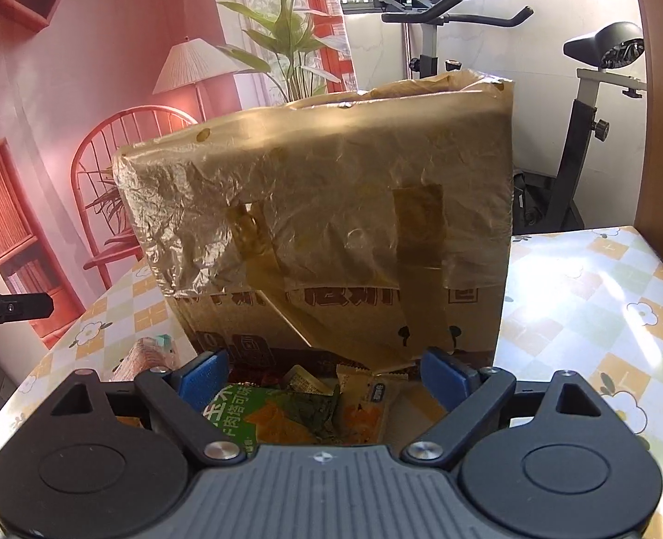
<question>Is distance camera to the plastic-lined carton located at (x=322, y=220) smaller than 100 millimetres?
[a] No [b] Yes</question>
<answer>[a] No</answer>
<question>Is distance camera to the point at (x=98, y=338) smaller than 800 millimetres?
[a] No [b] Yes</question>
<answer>[b] Yes</answer>
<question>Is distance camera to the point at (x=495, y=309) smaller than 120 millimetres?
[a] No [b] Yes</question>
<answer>[a] No</answer>
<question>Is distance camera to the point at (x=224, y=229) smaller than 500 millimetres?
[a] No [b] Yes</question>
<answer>[b] Yes</answer>
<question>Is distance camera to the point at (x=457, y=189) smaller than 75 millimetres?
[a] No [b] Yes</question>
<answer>[a] No</answer>
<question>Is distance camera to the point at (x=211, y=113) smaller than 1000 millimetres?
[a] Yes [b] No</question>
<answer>[a] Yes</answer>
